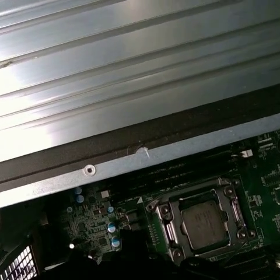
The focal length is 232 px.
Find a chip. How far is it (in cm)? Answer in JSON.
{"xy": [201, 224], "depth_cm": 23.3}
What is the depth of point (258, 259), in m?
0.24
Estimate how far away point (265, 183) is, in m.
0.24
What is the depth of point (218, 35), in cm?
27.6
